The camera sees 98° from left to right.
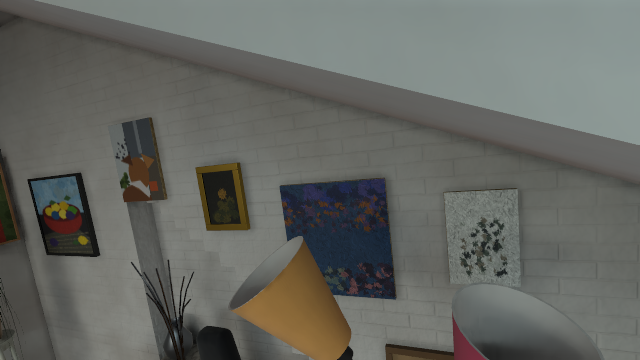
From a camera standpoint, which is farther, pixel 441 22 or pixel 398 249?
pixel 398 249

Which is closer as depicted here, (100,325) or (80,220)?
(80,220)

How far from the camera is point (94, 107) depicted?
1.749 meters

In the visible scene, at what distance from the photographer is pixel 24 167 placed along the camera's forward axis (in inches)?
82.98

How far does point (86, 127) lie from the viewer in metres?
1.803

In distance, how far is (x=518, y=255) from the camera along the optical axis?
106.8 centimetres

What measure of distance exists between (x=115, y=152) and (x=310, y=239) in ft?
4.362

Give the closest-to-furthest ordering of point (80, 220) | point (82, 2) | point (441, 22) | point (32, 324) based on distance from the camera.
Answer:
point (441, 22), point (82, 2), point (80, 220), point (32, 324)

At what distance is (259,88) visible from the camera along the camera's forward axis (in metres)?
1.343

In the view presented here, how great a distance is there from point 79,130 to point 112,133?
0.340 metres

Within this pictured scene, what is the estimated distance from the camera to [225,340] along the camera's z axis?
1.504 meters

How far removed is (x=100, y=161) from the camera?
1809 mm

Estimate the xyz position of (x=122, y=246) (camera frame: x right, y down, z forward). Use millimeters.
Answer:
(-1307, 440, 1869)

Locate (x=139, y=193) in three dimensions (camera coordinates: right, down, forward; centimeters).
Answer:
(-108.7, 8.1, 170.2)

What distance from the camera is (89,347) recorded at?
2197 mm

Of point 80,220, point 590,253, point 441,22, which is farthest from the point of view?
point 80,220

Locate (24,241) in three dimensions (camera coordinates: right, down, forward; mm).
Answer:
(-2370, 493, 2266)

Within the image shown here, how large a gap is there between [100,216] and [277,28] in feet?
7.471

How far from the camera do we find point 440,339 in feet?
4.065

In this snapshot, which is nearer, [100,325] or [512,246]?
[512,246]

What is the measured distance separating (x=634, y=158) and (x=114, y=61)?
2.116m

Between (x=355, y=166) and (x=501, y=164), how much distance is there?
55.5cm

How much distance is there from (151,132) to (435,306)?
1.704m
